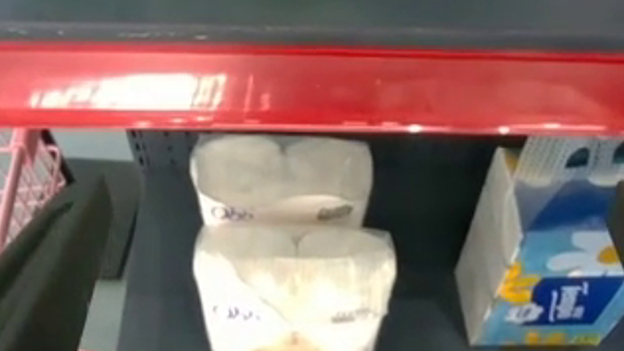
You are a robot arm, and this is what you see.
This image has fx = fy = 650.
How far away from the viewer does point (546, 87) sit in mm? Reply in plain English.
316 millimetres.
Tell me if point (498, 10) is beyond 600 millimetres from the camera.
No
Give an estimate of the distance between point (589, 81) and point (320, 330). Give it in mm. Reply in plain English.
Just about 331 millimetres.
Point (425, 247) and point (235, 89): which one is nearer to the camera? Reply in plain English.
Point (235, 89) is nearer the lens.
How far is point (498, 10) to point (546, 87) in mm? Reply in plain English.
It's about 44 millimetres.
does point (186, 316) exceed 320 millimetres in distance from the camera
Yes
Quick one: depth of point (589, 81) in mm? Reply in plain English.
The depth is 316 millimetres.
